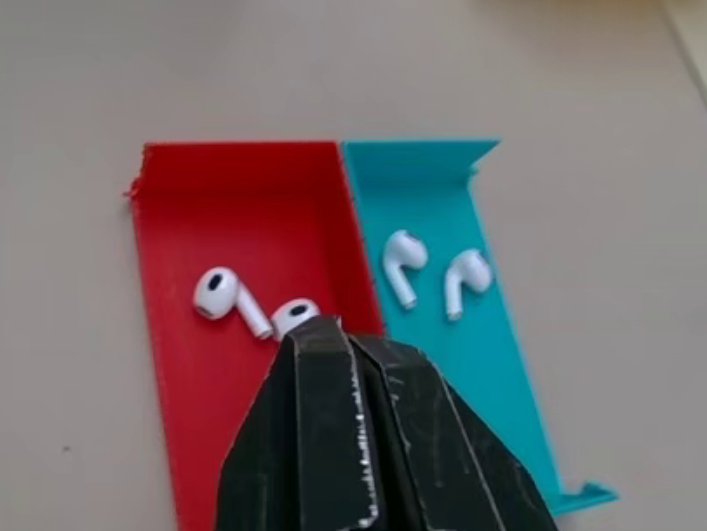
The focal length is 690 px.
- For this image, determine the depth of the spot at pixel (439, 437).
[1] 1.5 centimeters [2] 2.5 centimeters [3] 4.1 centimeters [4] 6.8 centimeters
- [4] 6.8 centimeters
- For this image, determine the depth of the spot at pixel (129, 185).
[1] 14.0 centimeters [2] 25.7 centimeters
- [2] 25.7 centimeters
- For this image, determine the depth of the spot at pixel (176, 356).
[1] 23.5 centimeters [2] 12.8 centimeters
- [1] 23.5 centimeters
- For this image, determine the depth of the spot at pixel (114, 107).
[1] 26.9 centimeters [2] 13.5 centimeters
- [1] 26.9 centimeters
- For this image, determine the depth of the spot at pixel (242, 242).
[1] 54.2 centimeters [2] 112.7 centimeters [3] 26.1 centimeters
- [3] 26.1 centimeters
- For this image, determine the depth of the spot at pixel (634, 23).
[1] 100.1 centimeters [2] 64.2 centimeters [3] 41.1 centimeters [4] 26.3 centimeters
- [3] 41.1 centimeters
